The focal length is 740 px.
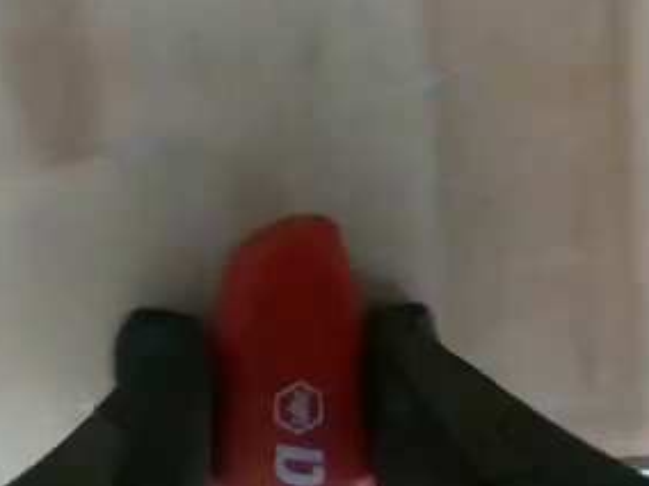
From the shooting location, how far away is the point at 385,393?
0.086 m

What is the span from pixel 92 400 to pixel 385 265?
0.137 ft

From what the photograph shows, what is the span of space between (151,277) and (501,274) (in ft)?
0.144

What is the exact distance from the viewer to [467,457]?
68 millimetres

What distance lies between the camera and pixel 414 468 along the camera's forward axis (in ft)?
0.253

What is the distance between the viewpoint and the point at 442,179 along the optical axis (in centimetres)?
9.2

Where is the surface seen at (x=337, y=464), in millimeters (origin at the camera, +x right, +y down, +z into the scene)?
(1, 27, 92)

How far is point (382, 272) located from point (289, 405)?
20mm

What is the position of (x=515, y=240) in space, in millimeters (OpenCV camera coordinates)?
(23, 0, 96)

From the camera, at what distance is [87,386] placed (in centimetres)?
9.4

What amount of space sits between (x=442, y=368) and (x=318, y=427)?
0.017 metres

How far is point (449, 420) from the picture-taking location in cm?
7.4

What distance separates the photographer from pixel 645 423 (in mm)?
106

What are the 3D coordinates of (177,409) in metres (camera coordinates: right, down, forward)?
(-0.015, 0.017, 0.074)

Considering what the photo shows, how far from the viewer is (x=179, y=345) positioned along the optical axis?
90 mm

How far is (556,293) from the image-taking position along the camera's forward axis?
0.098 metres
